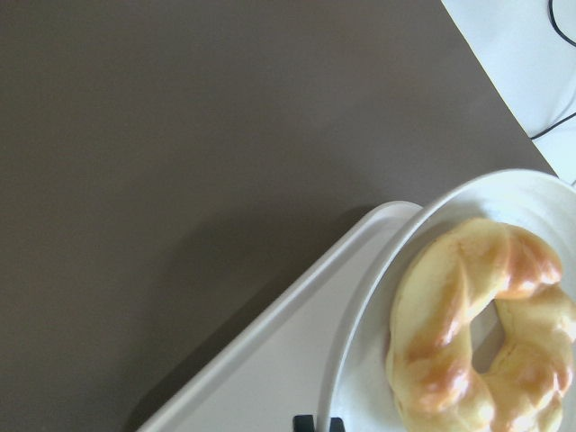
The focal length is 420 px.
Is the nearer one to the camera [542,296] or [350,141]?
[542,296]

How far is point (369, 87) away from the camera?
260 millimetres

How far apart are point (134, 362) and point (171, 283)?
3.9 cm

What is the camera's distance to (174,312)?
0.665ft

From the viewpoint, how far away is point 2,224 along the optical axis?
180mm

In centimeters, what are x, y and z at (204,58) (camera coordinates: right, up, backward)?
(-4.4, 8.5, -22.1)

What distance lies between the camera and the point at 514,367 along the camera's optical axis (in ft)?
0.616

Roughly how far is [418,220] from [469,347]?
0.180 feet

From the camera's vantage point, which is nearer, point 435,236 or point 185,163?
point 435,236

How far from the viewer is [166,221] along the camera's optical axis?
20.6cm

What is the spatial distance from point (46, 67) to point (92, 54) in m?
0.021

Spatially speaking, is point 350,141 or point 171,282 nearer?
point 171,282

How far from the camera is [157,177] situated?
206 millimetres

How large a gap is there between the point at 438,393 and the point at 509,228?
0.255 feet

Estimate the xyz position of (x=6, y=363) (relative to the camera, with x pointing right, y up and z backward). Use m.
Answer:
(-0.118, -0.061, -0.174)

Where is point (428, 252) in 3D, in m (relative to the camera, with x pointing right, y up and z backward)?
(0.058, -0.014, -0.174)

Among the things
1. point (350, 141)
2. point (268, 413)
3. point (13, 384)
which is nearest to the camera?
point (13, 384)

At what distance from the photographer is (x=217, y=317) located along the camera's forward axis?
0.210m

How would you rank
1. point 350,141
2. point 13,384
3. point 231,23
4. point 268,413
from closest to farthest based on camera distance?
point 13,384, point 268,413, point 231,23, point 350,141

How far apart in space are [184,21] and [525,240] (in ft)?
0.648

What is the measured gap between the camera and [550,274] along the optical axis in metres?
0.184

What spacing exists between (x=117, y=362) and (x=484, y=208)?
7.20 inches

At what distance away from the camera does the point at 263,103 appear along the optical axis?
23.2 cm
